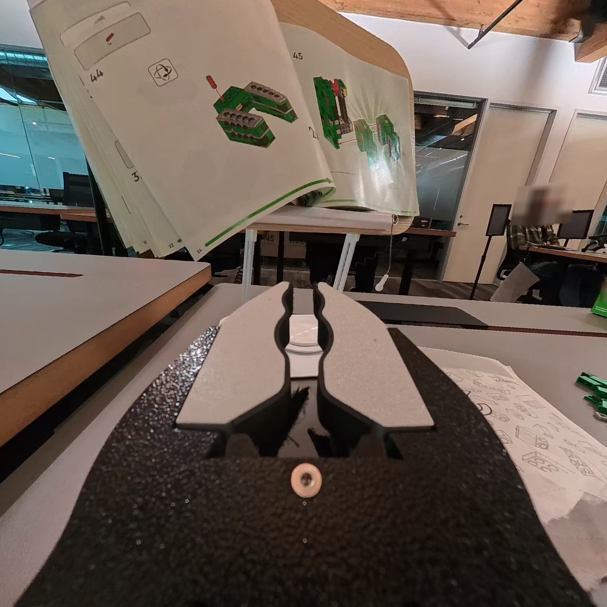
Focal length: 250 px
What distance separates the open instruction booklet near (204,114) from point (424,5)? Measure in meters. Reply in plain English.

As the crow flies, the open instruction booklet near (204,114) to point (424,5) is 4.4 m.

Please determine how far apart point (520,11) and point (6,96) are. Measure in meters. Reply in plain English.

The 3D distance between point (520,11) and point (6,96) comes to 6.3 m.

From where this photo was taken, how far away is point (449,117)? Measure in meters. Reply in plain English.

Seen from the camera, point (449,117) lies at a depth of 3.4 m.

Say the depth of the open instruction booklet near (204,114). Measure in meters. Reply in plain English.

The open instruction booklet near (204,114) lies at roughly 0.2 m from the camera.

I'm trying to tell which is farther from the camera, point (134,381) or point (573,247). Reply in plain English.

Depth comparison of point (134,381) and point (573,247): the farther is point (573,247).

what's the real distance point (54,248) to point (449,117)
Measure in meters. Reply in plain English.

A straight line from point (54,248) to point (449,117) would be 4.9 m long.

